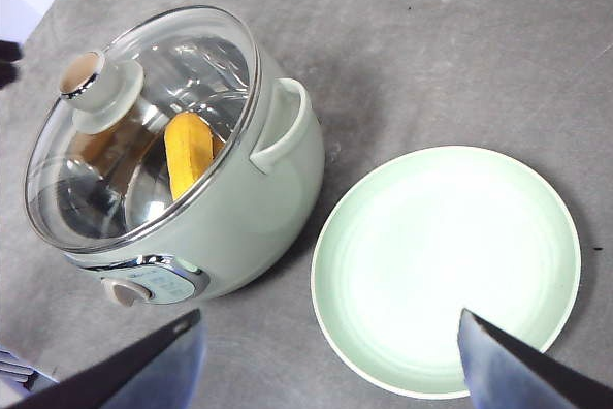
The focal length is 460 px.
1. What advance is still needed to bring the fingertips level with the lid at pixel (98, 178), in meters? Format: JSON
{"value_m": 0.312}
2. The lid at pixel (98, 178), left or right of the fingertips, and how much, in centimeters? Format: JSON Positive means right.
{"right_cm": -21.8}
